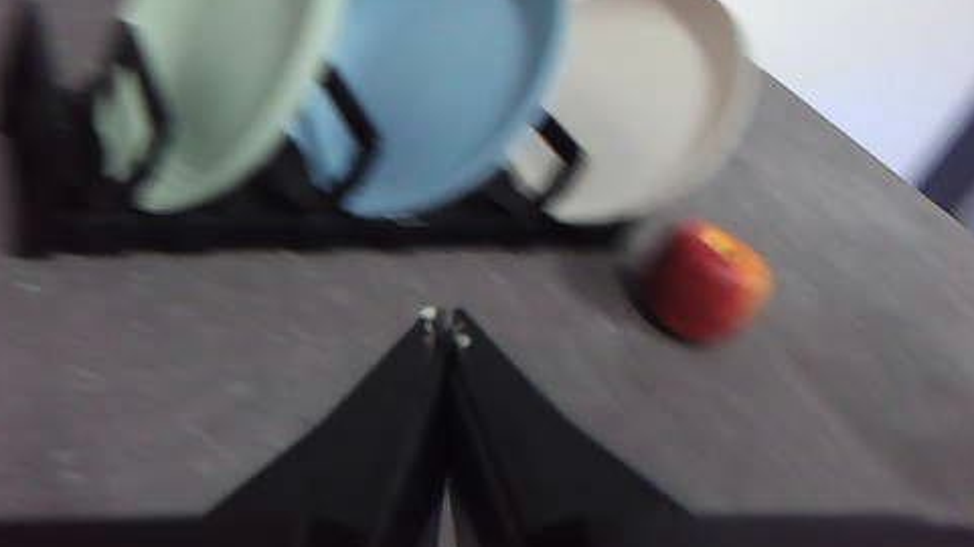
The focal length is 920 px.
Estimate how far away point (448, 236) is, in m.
0.569
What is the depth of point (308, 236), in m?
0.517
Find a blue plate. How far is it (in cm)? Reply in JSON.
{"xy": [454, 33], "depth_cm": 54.3}
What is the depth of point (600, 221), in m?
0.628
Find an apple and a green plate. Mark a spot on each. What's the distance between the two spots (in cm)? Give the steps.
Apple: at (709, 284), depth ≈ 56.6 cm
Green plate: at (233, 11), depth ≈ 49.3 cm
Gap across the image ≈ 31.7 cm
Depth gap = 56.6 − 49.3 = 7.3 cm
Straight-line distance = √(gap across the image² + depth gap²) = √(31.7² + 7.3²) = 32.5 cm
